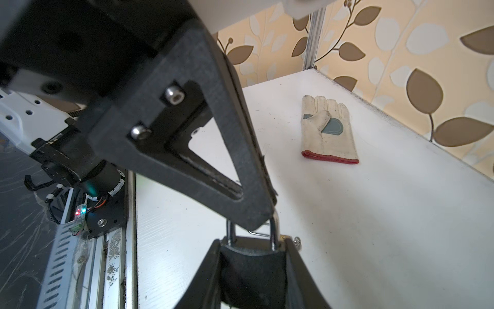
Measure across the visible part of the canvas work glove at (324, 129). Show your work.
True size ≈ 13.6 cm
Opposite edges: (301, 129), (351, 129)
Size in the image = 351 - 301 = 50 px
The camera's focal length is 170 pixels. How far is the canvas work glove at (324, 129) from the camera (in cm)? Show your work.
Depth = focal length * true size / size in the image = 170 * 13.6 / 50 = 46.2 cm
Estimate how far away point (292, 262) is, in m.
0.071
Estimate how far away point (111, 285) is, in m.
0.267
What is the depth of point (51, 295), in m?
0.259
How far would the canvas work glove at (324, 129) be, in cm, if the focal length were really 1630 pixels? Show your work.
Depth = focal length * true size / size in the image = 1630 * 13.6 / 50 = 443.4 cm
